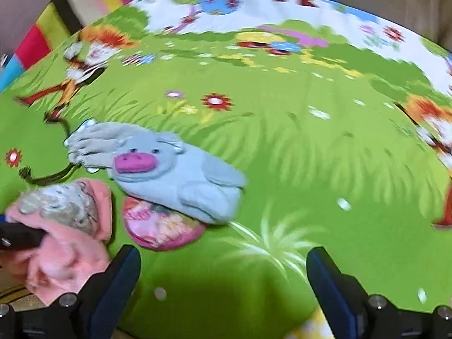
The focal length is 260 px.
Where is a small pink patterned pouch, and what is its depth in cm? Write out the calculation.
Position in the image: (161, 229)
Opposite edges: (152, 250), (166, 208)
Size in the image = √((166 − 152)² + (250 − 208)²) = 44 px
Real size ≈ 3.5 cm
Distance from the camera = focal length × real size / size in the image = 260 × 3.5 / 44 = 20.7 cm
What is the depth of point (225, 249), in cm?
20.2
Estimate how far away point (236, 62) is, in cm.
36.6
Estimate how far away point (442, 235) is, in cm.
19.2
